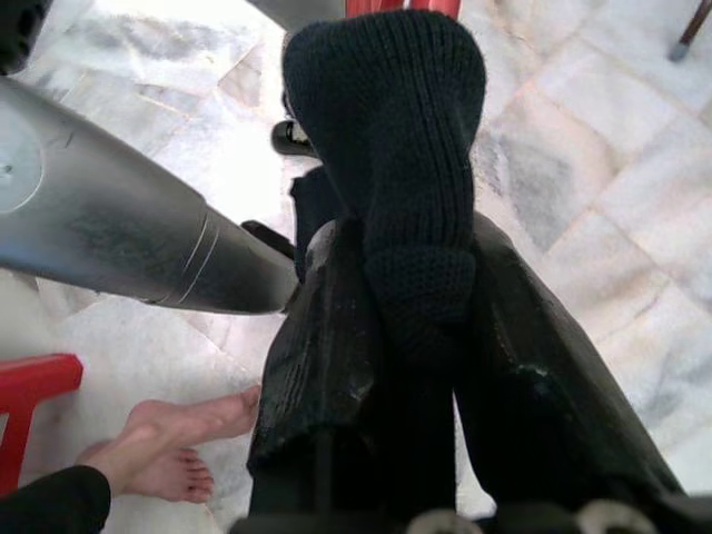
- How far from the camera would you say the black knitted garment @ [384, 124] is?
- 6.6 centimetres
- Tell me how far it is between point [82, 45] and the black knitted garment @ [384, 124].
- 110.5 centimetres
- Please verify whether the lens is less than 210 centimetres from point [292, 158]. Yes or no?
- Yes
